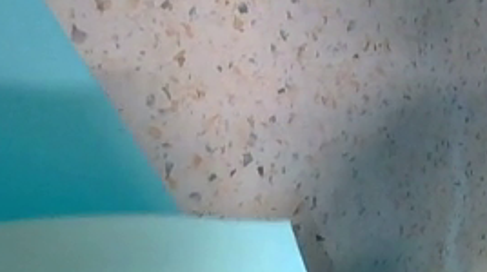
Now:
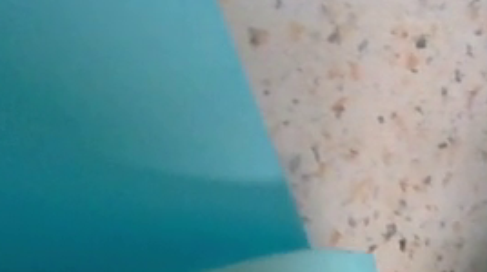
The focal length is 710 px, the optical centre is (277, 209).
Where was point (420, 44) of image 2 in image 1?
[243, 9]
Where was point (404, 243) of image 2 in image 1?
[262, 170]
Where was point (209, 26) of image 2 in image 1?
out of view
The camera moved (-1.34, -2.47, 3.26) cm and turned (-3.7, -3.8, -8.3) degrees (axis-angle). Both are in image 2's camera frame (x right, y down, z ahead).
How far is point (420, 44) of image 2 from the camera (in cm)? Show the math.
In image 1: (243, 9)
Lens distortion: small
Corrected for the turn = (243, 9) rotated by (3.7, 3.8, 8.3) degrees = (323, -41)
Parallax in x = 323 − 420 = -97 px
Pixels from centre = 323 − 277 = 46 px
Depth = (focal length × move right − pixels from centre × move ahead) / parallax = (710 × (-1.34) − 46 × 3.26) / (-97) = (-951.4 − 149.96) / (-97) = -1101.36 / (-97) = 11.4 cm
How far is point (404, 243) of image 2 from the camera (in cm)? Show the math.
In image 1: (262, 170)
Lens distortion: small
Corrected for the turn = (262, 170) rotated by (3.7, 3.8, 8.3) degrees = (318, 126)
Parallax in y = 126 − 243 = -117 px
Pixels from centre = 126 − 209 = -83 px
Depth = (focal length × move down − pixels from centre × move ahead) / parallax = (710 × (-2.47) − (-83) × 3.26) / (-117) = (-1753.7 − (-270.58)) / (-117) = -1483.12 / (-117) = 12.7 cm
